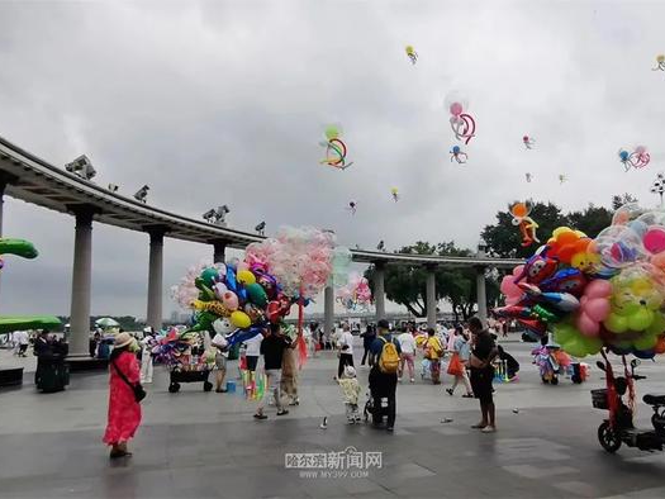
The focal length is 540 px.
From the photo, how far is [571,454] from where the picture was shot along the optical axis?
7589 mm

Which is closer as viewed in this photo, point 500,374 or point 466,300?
point 500,374

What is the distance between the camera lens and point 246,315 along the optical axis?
11.5 meters

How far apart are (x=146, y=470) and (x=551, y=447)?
18.8ft

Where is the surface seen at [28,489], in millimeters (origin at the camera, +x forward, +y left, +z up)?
(6129, 3445, -2721)

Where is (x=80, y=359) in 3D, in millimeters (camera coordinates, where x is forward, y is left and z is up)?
(20611, 9609, -4180)

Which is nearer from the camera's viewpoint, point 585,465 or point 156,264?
point 585,465

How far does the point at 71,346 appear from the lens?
68.4 feet

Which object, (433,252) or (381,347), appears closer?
(381,347)

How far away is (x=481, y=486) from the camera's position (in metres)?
6.10

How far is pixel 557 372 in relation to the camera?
51.6 feet

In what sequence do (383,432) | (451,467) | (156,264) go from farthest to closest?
(156,264)
(383,432)
(451,467)

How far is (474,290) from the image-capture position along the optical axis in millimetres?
59320

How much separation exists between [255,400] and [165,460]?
5.37 metres

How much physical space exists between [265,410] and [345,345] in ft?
12.9

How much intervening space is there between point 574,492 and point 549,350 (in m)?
10.7

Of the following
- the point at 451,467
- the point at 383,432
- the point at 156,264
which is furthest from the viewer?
the point at 156,264

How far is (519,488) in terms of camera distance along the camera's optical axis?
19.9 ft

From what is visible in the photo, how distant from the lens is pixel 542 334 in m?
8.57

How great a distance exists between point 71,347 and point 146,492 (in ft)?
55.5

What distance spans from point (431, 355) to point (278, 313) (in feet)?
22.8

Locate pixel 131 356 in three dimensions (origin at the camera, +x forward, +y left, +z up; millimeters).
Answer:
(7913, 2948, -1568)

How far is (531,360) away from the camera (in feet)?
77.3
